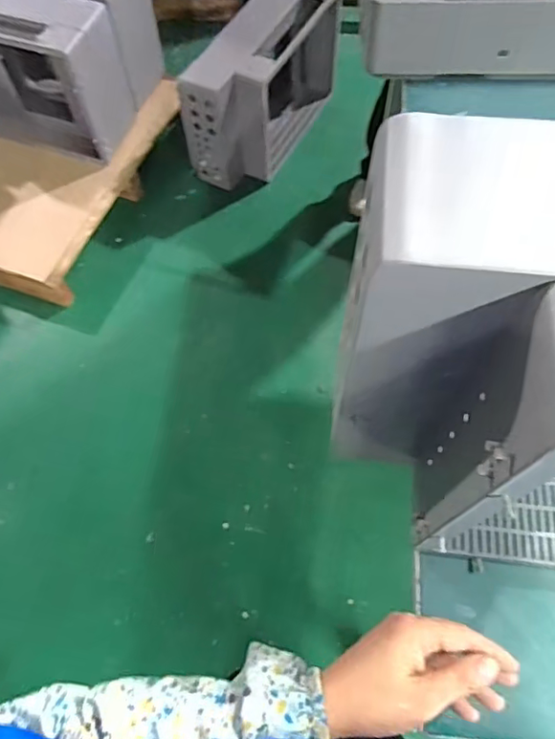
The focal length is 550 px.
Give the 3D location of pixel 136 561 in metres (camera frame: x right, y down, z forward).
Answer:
(-0.314, 0.427, 1.254)

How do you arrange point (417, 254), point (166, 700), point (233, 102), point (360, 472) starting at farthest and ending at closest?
1. point (233, 102)
2. point (360, 472)
3. point (166, 700)
4. point (417, 254)

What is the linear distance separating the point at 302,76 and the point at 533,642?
1.68 m

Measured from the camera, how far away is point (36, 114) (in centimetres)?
170.9

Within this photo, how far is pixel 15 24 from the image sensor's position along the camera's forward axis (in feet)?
4.22

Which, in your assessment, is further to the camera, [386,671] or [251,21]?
[251,21]

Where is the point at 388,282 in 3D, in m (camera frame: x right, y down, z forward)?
(0.062, -0.049, 0.312)

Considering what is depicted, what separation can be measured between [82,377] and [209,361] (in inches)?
12.66

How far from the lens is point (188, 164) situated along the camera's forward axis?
66.24 inches

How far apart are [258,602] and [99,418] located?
0.57 meters

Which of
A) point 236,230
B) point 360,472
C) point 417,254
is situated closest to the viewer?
point 417,254

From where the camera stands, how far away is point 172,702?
346 millimetres

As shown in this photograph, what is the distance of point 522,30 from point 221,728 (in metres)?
0.90

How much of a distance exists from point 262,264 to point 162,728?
1331 mm

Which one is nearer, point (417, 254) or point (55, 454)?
point (417, 254)

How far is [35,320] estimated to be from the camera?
1471mm

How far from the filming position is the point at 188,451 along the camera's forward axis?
1.36 metres

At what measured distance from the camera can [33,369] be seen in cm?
142.8

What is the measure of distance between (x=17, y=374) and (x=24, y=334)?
0.365 ft

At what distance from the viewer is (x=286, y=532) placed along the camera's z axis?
1274mm

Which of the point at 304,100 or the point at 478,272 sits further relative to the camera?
the point at 304,100

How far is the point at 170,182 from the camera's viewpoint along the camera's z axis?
1644 millimetres

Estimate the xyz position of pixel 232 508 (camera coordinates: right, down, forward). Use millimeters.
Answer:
(-106, 322, 1307)
